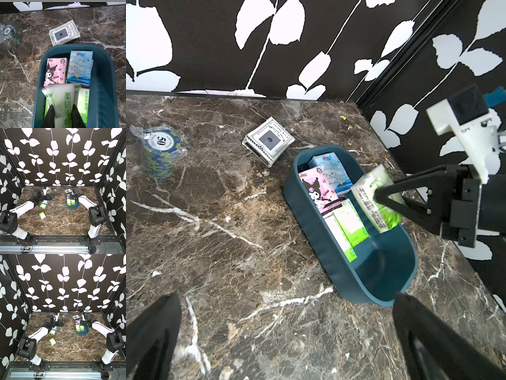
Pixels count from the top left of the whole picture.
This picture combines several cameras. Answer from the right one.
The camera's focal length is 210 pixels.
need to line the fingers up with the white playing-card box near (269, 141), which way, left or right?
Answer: Left
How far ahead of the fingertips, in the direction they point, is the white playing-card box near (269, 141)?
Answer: 32.1 centimeters
